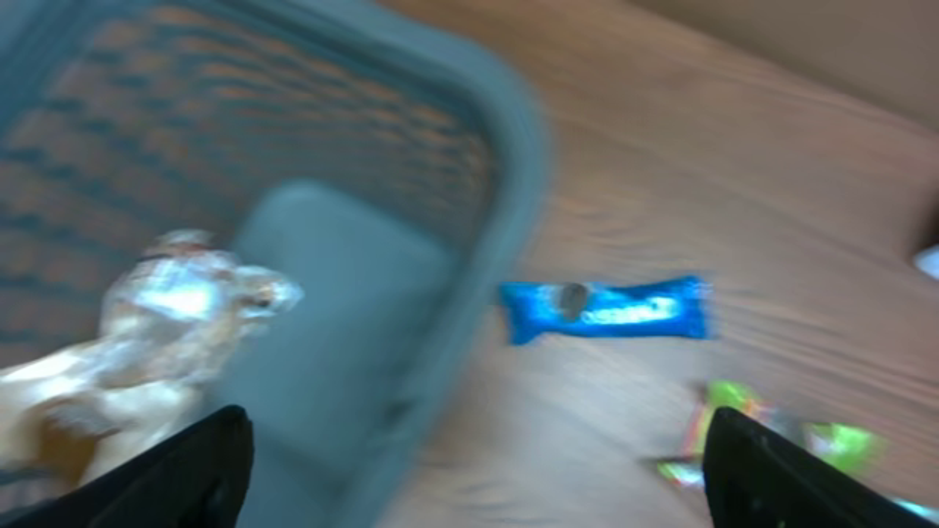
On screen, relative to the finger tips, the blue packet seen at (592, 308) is higher.
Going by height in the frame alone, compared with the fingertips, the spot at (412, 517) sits lower.
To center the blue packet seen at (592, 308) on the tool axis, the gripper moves 11.2 cm to the right and 15.8 cm down.
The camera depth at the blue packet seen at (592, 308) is 44.2 cm.
